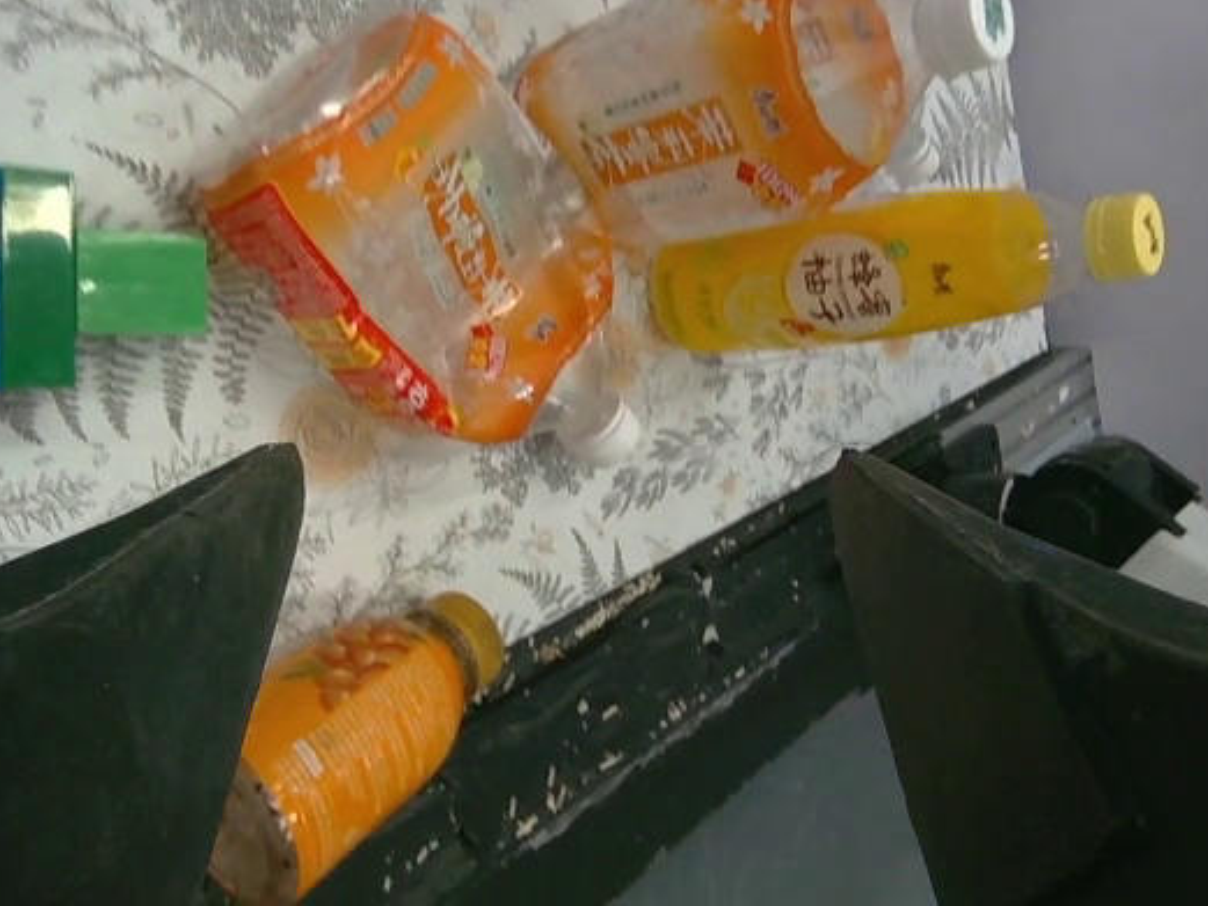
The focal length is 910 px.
When it comes to actual width, the wider of the yellow cap at column 1121, row 223 and the yellow bottle at column 942, row 258 is the yellow bottle.
compared to the orange bottle at column 353, row 726, the yellow bottle at column 942, row 258 is more to the right in this shot.
Since the white cap at column 961, row 15 won't move, the orange bottle at column 353, row 726 must go to the right in the image to meet it.
In the frame, the yellow cap at column 1121, row 223 relative to the orange bottle at column 353, row 726 is on the right.
The yellow cap at column 1121, row 223 is the target; the vertical direction the orange bottle at column 353, row 726 needs to travel in the image is up.
Toward the white cap at column 961, row 15, the orange bottle at column 353, row 726 must move in the image in this vertical direction: up.
